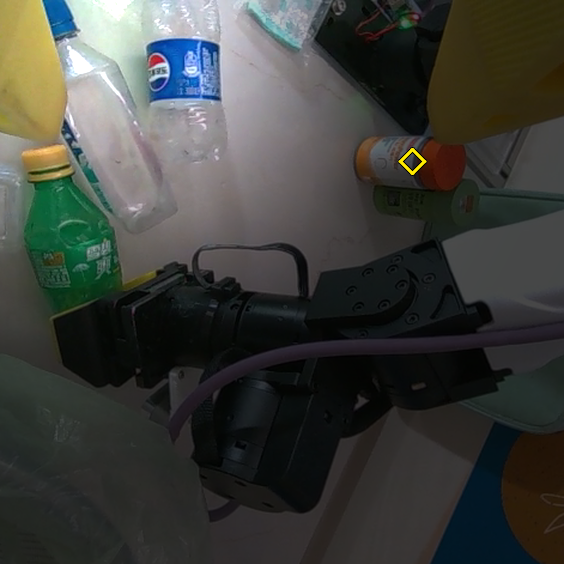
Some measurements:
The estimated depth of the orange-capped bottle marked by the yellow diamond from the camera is 46.1 centimetres.
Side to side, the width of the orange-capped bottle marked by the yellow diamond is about 5.0 centimetres.
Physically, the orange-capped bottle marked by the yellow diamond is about 11.4 centimetres in length.
